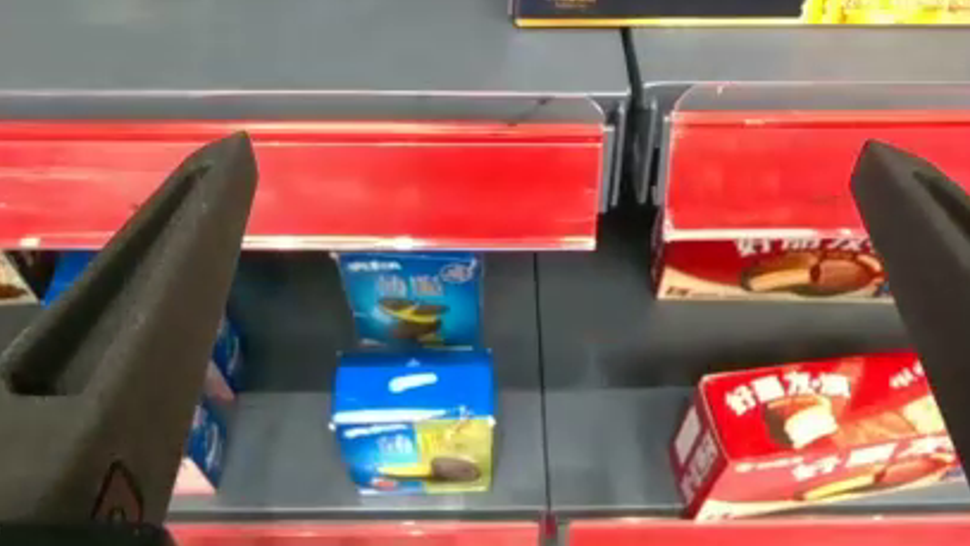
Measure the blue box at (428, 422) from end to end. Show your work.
Physical size ≈ 9.8 cm
Endpoints: (332, 422), (494, 422)
Apparent size = 494 − 332 = 162 px
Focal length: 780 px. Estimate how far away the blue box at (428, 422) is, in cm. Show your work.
Distance from the camera = focal length × physical size / apparent size = 780 × 9.8 / 162 = 47.2 cm
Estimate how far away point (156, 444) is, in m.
0.09
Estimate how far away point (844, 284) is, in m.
0.63
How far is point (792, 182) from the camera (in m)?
0.24
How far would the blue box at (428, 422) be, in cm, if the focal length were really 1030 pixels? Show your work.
Distance from the camera = focal length × physical size / apparent size = 1030 × 9.8 / 162 = 62.3 cm
